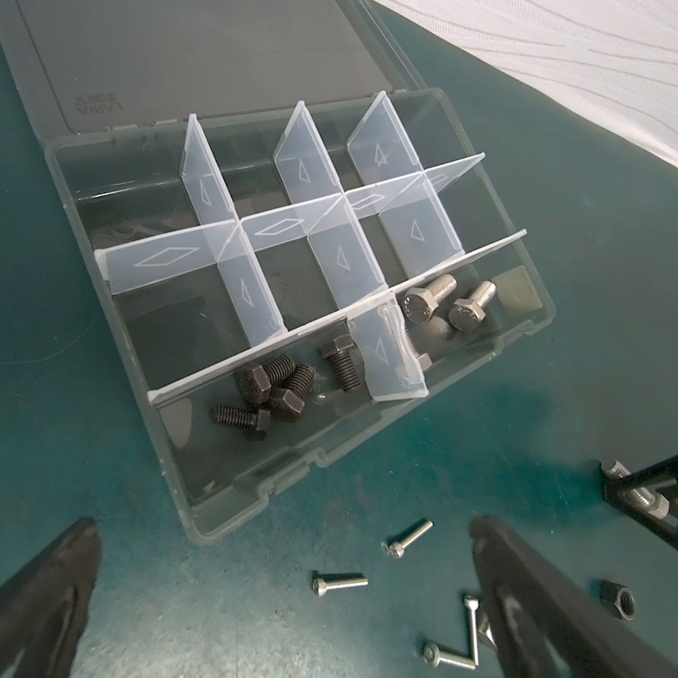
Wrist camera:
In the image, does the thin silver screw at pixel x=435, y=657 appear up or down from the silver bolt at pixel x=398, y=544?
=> down
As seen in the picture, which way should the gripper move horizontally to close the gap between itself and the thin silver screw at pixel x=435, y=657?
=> right
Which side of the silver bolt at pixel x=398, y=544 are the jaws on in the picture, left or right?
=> left
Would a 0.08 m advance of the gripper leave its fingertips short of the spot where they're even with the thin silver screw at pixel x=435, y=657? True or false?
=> false
